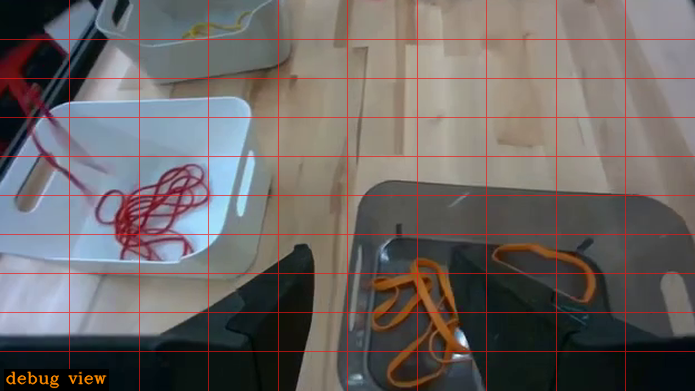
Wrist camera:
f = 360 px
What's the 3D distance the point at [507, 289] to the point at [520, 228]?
About 21.7 centimeters apart.
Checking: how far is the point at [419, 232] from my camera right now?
Depth: 29.5 centimeters.
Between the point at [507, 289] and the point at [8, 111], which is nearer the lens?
The point at [507, 289], I think.
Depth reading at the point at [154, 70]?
I'd say 41.3 centimeters.
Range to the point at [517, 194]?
Depth: 23.3 centimeters.
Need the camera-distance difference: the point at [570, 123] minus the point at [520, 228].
Depth difference is 7.3 centimeters.
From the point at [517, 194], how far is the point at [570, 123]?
Close to 16.6 centimeters.
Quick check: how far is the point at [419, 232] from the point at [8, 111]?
Looks like 168.1 centimeters.
